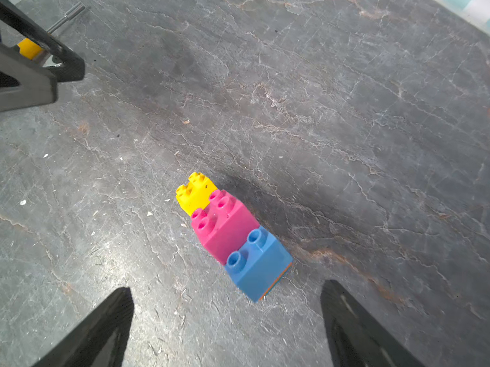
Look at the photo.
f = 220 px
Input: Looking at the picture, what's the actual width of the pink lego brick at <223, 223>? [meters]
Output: 0.031 meters
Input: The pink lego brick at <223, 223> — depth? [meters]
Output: 0.120 meters
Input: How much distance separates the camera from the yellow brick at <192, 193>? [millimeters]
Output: 180 millimeters
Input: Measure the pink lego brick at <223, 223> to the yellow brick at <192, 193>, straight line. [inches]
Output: 2.6 inches
